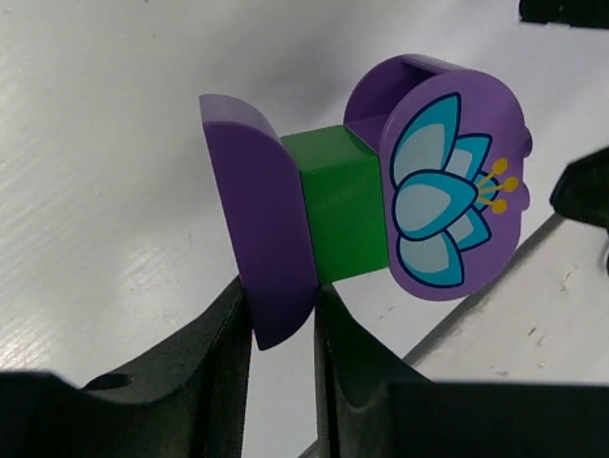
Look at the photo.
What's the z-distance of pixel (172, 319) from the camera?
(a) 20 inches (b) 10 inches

b

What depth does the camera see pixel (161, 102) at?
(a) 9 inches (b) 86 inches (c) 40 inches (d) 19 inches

a

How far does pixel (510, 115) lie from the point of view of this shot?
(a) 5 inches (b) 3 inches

a

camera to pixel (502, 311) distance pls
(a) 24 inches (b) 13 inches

b

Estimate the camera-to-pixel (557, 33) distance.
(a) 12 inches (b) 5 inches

a

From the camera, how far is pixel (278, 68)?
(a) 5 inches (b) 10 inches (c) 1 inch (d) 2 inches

b

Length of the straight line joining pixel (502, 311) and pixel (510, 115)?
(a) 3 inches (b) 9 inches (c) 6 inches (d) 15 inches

b

